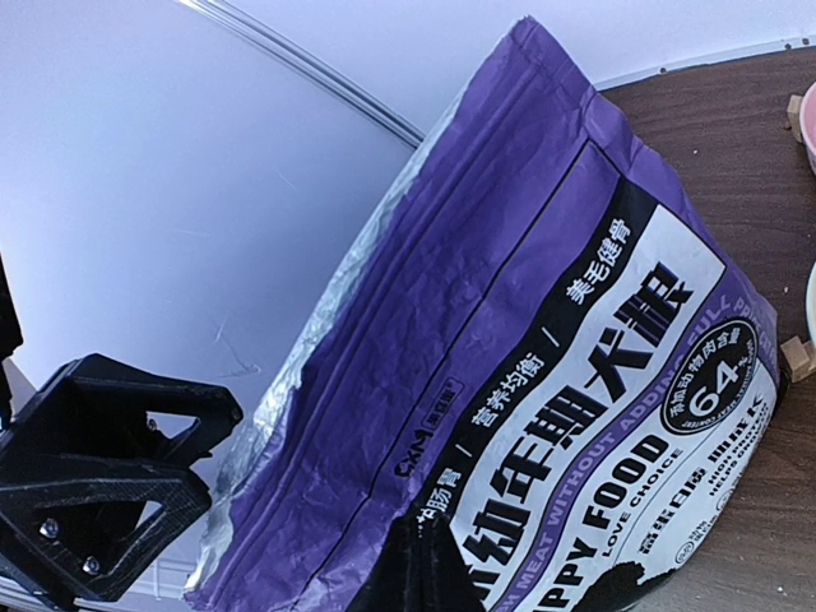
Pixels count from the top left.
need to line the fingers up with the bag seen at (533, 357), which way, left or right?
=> right
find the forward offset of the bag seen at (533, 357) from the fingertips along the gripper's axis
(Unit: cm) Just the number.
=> 5.7
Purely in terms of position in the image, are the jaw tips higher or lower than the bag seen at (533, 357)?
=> lower
